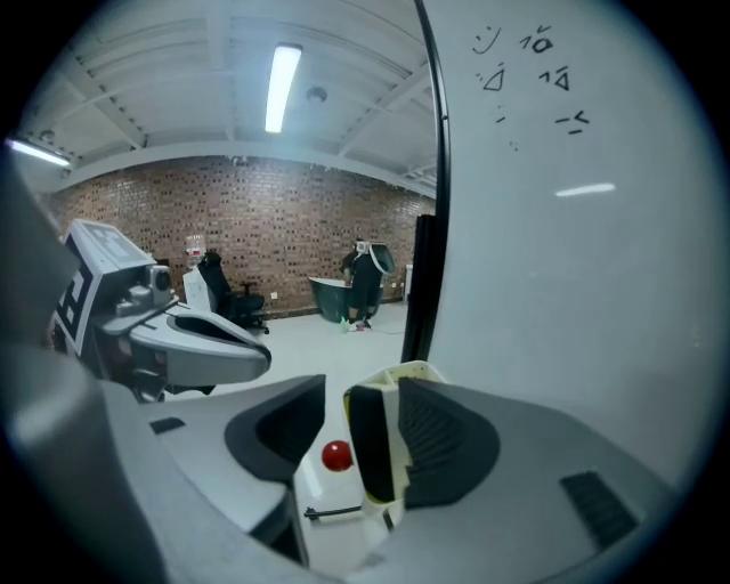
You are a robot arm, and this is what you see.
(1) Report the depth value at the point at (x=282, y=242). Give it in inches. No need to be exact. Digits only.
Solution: 93
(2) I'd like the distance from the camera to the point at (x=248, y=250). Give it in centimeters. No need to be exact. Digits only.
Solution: 213
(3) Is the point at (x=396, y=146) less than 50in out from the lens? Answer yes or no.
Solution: no
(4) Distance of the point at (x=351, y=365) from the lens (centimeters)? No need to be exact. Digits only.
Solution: 161
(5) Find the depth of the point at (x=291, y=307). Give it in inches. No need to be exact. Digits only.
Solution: 103
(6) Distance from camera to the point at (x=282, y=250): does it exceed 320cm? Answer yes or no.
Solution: no
